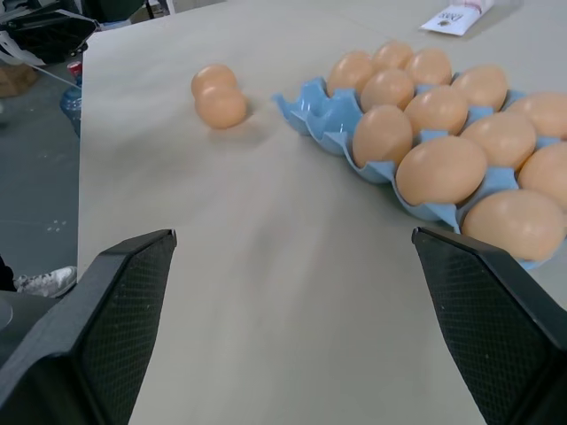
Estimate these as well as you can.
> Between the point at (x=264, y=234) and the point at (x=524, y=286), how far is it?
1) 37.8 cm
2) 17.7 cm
2)
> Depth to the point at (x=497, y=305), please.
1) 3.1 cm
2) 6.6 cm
2)
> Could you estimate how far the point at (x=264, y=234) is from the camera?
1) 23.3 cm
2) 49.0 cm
1)
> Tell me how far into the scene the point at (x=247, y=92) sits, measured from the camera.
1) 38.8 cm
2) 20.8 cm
1)
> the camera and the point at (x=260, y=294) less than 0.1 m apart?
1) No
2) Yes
1)
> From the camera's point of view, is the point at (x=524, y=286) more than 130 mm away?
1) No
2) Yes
1)
